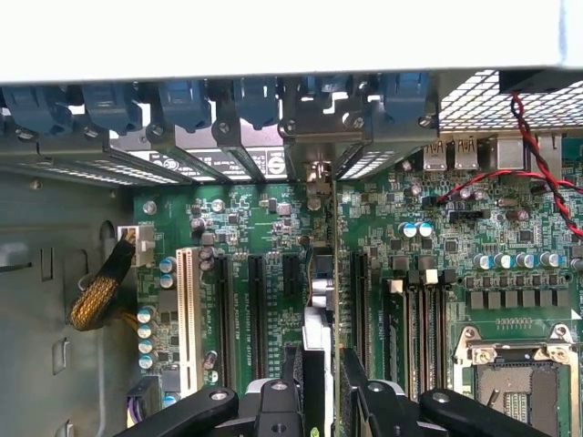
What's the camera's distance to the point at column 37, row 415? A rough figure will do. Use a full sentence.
The distance between the lens and the point at column 37, row 415 is 14 centimeters.
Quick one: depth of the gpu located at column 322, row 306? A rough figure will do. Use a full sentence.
The gpu located at column 322, row 306 appears at a camera distance of 16 centimeters.
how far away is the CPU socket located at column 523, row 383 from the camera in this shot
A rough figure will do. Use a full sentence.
The range from the camera to the CPU socket located at column 523, row 383 is 22 centimeters.
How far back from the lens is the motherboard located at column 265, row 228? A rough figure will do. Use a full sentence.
Measured from the camera, the motherboard located at column 265, row 228 is 22 centimeters away.
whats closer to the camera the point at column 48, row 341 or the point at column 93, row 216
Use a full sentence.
Of the point at column 48, row 341 and the point at column 93, row 216, the shallower in depth is the point at column 48, row 341.
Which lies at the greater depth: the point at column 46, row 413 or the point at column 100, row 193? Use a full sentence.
Comparing the point at column 46, row 413 with the point at column 100, row 193, the object at greater depth is the point at column 100, row 193.
